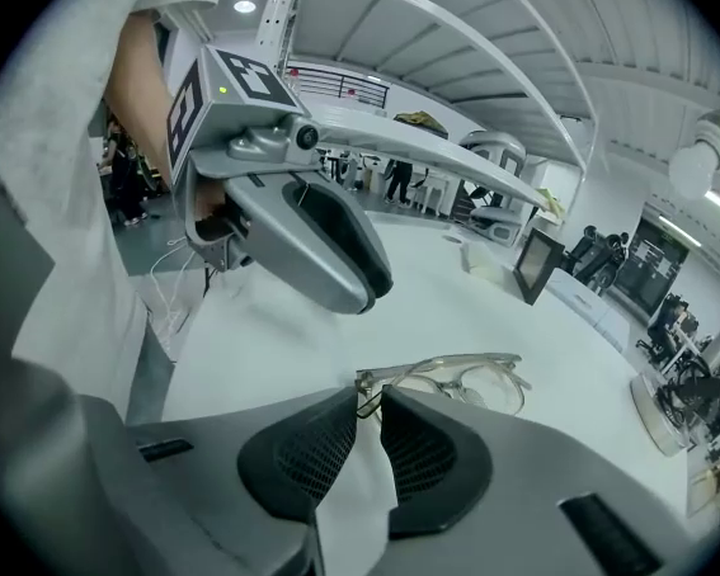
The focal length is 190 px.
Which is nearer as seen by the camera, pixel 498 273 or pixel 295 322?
pixel 295 322

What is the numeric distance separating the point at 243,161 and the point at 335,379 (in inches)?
5.98

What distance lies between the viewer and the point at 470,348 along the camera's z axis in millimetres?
166

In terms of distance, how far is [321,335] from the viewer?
164 mm

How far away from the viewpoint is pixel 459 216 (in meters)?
3.547

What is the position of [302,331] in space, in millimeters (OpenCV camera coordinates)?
(-51, 39, 164)

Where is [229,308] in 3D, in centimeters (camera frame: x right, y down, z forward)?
(-13.1, 2.0, 17.2)

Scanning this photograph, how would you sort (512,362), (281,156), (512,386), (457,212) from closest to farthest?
(281,156) < (512,386) < (512,362) < (457,212)

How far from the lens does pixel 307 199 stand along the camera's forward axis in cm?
12.9

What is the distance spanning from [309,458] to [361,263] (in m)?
0.111

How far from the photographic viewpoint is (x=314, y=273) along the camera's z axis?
92 mm

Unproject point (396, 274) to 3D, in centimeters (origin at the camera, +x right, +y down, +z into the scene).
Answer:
(5.3, -1.9, 27.1)

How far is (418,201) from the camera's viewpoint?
3.584 meters

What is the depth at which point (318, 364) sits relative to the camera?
139mm

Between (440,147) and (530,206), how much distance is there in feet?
5.299

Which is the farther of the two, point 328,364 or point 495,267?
point 495,267

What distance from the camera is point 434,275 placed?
0.934ft

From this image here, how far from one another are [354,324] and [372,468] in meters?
0.118

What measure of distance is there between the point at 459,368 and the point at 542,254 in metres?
0.271

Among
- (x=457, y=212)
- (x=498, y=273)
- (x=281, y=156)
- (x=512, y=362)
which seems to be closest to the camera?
(x=281, y=156)

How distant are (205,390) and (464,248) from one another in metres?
0.496

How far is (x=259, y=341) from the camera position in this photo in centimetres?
14.9

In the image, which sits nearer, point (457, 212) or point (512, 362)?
point (512, 362)
